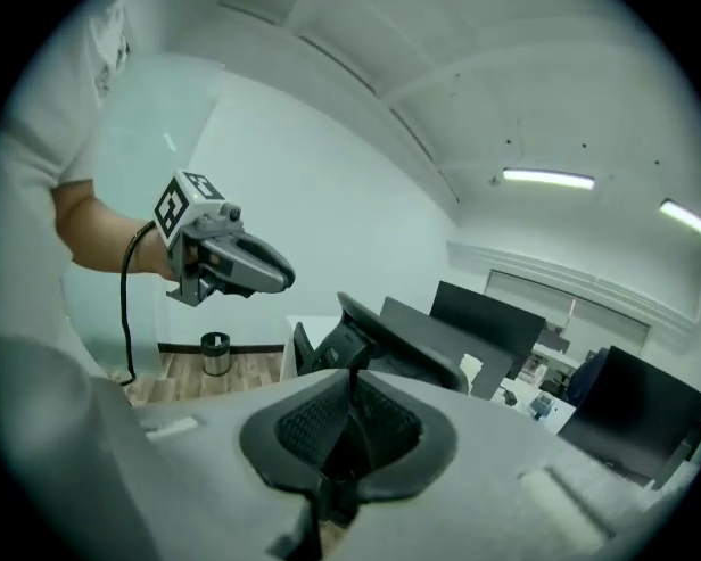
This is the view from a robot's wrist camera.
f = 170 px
**Question:** What is the true 3D distance from point (445, 168) to point (400, 134)?
**Answer:** around 1.37 m

**Question:** What is the true 3D distance from point (478, 198) to point (250, 355)?
**Answer:** around 5.53 m

**Question:** What is the true 3D distance from point (487, 194) to point (357, 285)?
**Answer:** around 3.99 m

**Question:** What's the camera depth reading for point (250, 355)?
**Answer:** around 1.71 m

**Question:** In this photo, does point (460, 252) lie less than 8 m from the point the shot was taken from?
**Answer:** yes

**Question:** Estimate the distance from the camera to point (478, 198).
**Answer:** around 3.47 m

**Question:** Point (445, 168) is less than 7 m from camera, true?
**Answer:** yes

